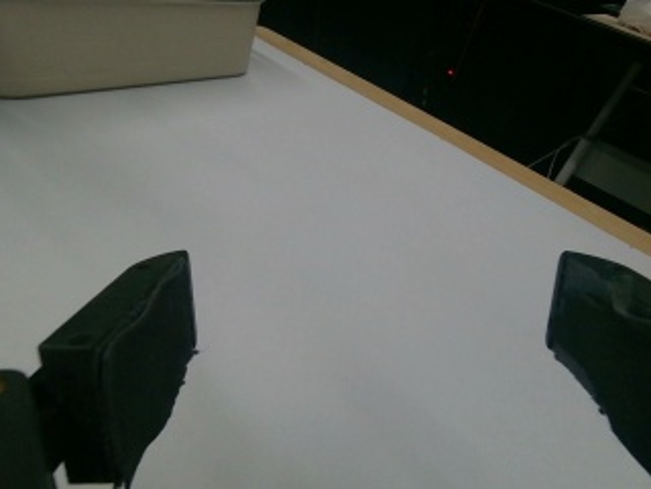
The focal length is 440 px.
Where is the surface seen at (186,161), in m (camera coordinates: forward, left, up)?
(0.318, 0.099, 0.059)

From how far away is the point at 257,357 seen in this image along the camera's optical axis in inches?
8.13

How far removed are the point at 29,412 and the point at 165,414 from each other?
0.089ft

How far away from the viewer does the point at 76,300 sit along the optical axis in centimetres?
20.8

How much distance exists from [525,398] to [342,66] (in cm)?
158.8

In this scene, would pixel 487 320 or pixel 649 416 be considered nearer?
pixel 649 416

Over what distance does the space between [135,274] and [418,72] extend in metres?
1.813

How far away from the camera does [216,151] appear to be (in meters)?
0.337

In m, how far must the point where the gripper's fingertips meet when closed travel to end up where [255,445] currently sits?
0.104

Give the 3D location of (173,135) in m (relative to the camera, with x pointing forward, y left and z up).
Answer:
(0.342, 0.116, 0.084)

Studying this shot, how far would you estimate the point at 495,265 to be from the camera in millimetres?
306

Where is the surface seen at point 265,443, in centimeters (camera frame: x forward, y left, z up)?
(17.6, 2.4, -7.9)

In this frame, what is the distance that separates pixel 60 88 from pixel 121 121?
5.7cm

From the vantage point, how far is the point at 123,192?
276 millimetres

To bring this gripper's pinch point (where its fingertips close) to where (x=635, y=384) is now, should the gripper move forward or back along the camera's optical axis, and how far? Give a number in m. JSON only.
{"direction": "back", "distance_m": 0.040}

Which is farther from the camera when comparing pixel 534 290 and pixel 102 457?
pixel 534 290

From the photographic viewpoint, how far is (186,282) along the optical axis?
91mm

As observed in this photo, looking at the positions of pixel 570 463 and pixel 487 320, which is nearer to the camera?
pixel 570 463

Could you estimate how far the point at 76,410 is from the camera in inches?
2.53

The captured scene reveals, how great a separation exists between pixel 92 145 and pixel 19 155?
0.044 meters

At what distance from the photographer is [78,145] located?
0.303 metres

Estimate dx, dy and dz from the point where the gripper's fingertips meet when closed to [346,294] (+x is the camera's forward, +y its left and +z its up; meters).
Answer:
(0.139, -0.002, -0.022)

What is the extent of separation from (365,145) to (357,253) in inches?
6.09

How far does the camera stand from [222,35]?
16.25 inches

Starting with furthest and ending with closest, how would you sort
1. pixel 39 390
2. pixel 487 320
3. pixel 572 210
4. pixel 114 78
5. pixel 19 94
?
pixel 572 210
pixel 114 78
pixel 19 94
pixel 487 320
pixel 39 390

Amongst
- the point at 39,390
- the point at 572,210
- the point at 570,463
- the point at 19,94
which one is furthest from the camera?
the point at 572,210

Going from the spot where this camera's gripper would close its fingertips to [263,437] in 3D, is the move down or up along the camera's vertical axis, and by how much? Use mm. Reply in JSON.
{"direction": "down", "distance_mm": 71}
